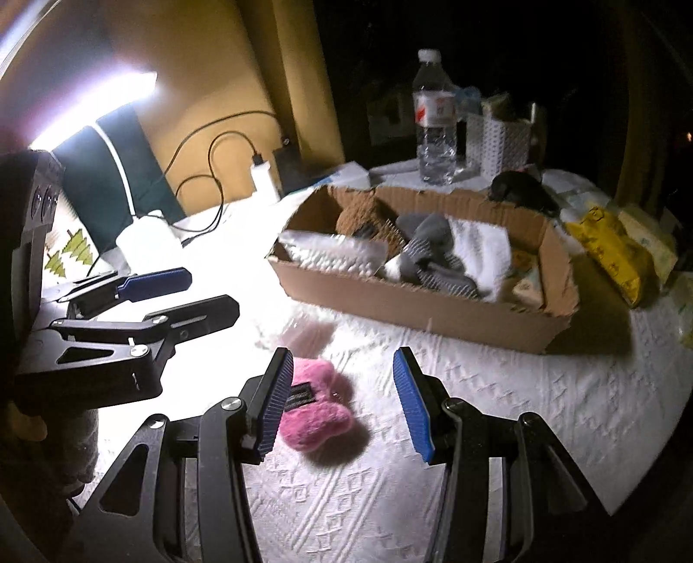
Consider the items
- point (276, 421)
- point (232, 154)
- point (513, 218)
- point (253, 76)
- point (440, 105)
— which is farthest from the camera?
point (232, 154)

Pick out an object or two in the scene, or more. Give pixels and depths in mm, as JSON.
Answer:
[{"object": "box", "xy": [412, 303], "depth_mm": 193}, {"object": "brown plush", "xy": [360, 219], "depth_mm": 266}, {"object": "white towel", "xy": [481, 249], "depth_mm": 225}]

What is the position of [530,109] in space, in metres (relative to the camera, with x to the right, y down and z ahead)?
(0.351, -0.324, 0.325)

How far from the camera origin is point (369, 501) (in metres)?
0.137

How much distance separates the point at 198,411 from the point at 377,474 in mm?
161

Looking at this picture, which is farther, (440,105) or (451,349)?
(440,105)

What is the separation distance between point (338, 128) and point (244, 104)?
161 mm

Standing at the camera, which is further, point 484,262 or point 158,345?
point 484,262

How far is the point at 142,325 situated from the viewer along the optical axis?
89 mm

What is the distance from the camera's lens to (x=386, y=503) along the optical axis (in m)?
0.134

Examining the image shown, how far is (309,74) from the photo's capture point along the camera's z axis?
11.25 inches

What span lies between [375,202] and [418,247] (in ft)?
0.258

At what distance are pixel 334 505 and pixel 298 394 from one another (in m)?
0.087

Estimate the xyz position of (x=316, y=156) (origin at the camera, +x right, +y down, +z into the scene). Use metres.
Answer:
(-0.044, -0.210, 0.408)

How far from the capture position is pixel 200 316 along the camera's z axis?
0.119 m

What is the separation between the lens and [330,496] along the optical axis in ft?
0.465

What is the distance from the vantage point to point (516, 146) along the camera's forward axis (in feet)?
1.113

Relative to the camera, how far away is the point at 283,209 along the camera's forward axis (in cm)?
38.5
